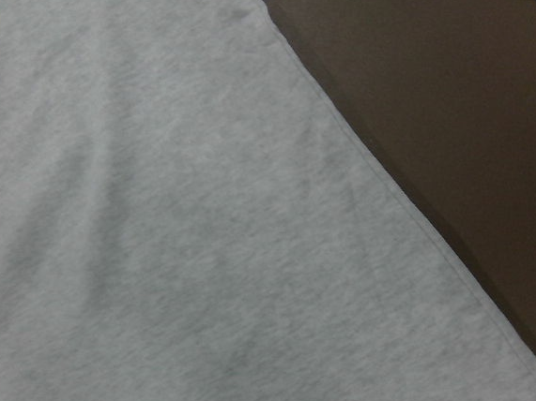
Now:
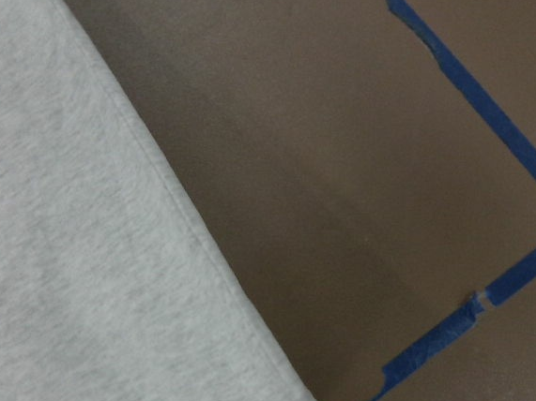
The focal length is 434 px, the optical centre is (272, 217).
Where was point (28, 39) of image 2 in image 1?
[277, 115]
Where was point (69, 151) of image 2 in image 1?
[315, 218]
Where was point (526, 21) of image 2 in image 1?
out of view
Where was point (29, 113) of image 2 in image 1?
[278, 182]
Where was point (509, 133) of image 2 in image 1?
out of view
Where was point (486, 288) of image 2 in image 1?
out of view
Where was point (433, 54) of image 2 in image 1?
out of view
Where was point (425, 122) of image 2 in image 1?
out of view
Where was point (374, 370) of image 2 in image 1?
out of view
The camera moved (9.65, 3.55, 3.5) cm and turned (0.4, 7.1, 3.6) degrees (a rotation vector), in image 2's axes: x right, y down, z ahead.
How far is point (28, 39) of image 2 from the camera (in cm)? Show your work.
Same point in image 1: (277, 115)
Lens distortion: small
Corrected for the turn = (277, 115) rotated by (-0.4, -7.1, -3.6) degrees = (217, 119)
Shift in x = 217 - 28 = 189 px
Pixels from centre = 217 - 272 = -55 px
Depth = (focal length · move right - pixels from centre · move ahead) / shift = (434 · 9.65 - (-55) · 3.5) / 189 = (4188.1 - (-192.5)) / 189 = 4380.6 / 189 = 23.2 cm
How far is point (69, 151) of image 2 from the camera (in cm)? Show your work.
Same point in image 1: (315, 218)
Lens distortion: small
Corrected for the turn = (315, 218) rotated by (-0.4, -7.1, -3.6) degrees = (261, 220)
Shift in x = 261 - 69 = 192 px
Pixels from centre = 261 - 272 = -11 px
Depth = (focal length · move right - pixels from centre · move ahead) / shift = (434 · 9.65 - (-11) · 3.5) / 192 = (4188.1 - (-38.5)) / 192 = 4226.6 / 192 = 22.0 cm
